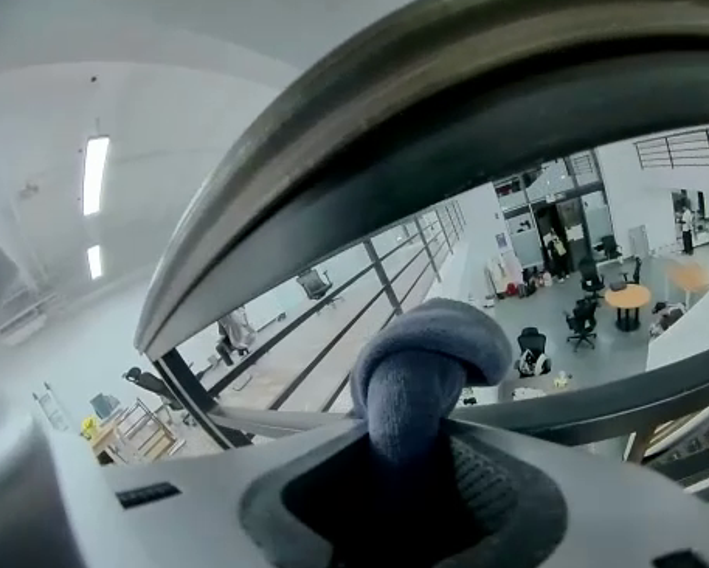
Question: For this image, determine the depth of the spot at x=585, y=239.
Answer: Looks like 5503 millimeters.

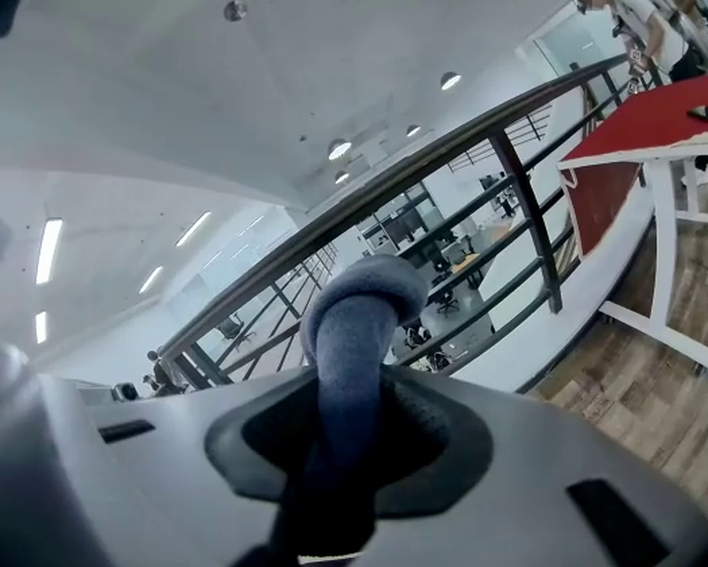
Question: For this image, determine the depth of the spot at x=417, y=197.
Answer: Looks like 8637 millimeters.

